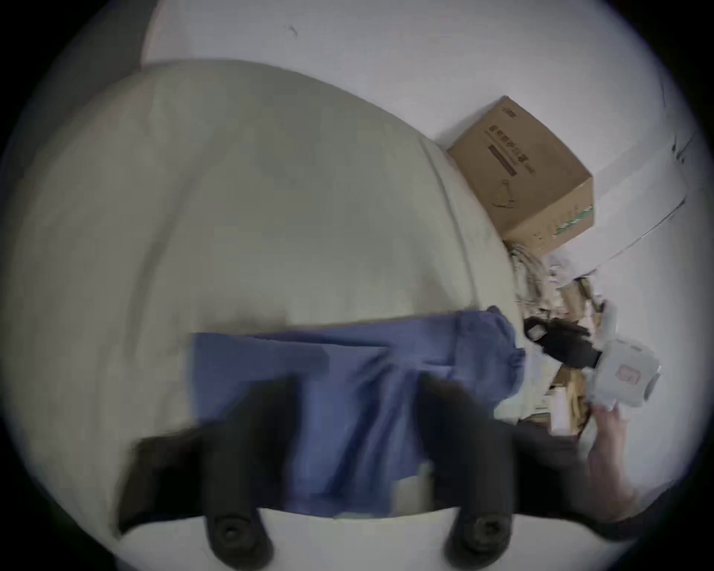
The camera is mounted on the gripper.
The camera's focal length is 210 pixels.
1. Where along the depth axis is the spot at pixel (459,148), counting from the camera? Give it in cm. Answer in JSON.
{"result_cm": 86.3}
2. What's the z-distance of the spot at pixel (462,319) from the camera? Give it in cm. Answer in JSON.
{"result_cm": 28.9}
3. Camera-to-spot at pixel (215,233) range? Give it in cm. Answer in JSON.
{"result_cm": 16.9}
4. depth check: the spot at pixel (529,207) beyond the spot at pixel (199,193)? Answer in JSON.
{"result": true}
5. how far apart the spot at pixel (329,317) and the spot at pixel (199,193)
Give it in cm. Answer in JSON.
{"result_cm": 19.4}
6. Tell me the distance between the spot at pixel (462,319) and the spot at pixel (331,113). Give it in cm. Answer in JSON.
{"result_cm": 54.4}
